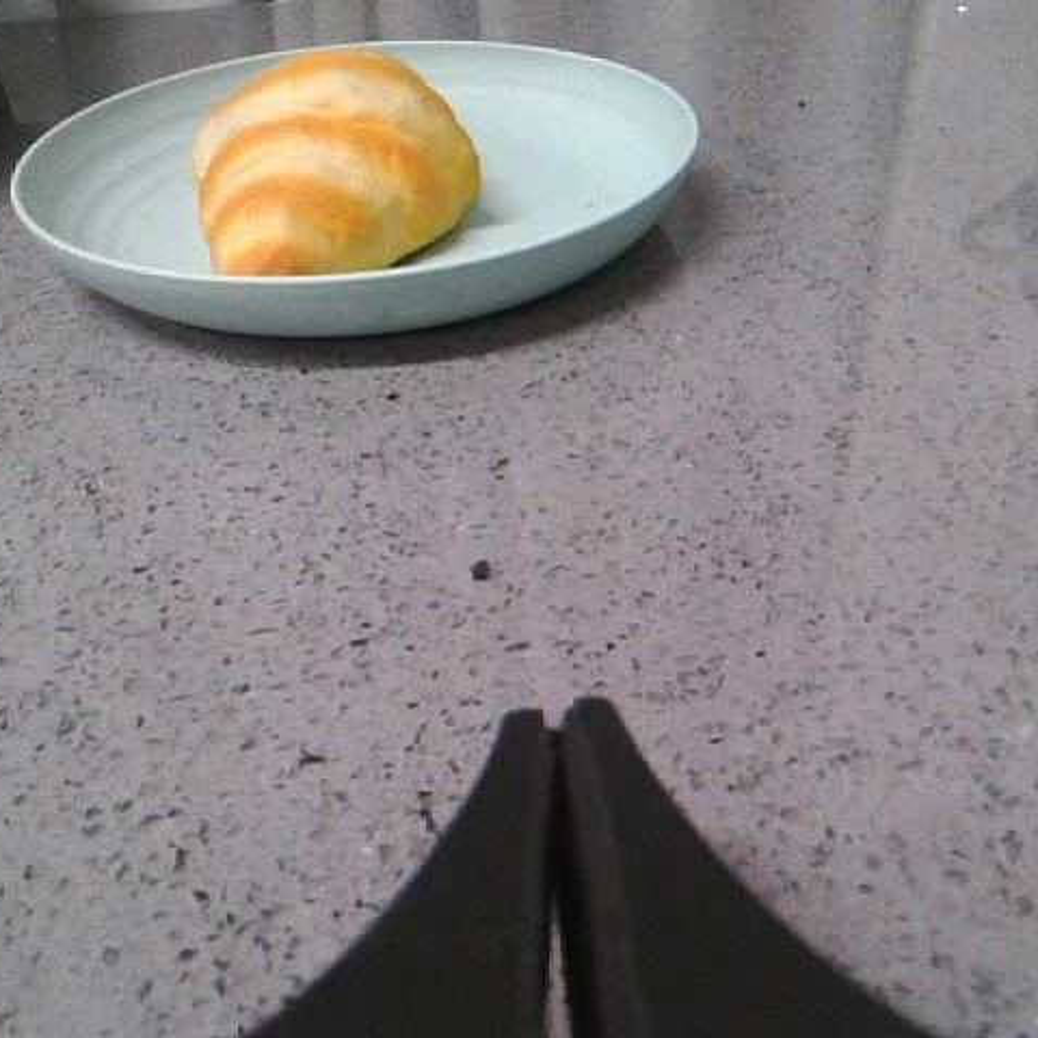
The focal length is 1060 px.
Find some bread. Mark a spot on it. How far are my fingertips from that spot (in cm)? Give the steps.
Where the fingertips would meet: at (570, 783), depth ≈ 11.7 cm
Bread: at (336, 163), depth ≈ 28.5 cm
Forward = object depth - fingertip depth = 28.5 - 11.7 = 16.8 cm
Right of the fingertips ≈ -6.2 cm
Down from the fingertips ≈ -12.1 cm
Straight-line distance = sqrt(forward^2 + right^2 + down^2) = sqrt(16.8^2 + (-6.2)^2 + (-12.1)^2) = 21.6 cm
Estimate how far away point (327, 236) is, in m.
0.278
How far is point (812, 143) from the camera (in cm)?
38.7
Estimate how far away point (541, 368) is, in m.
0.266
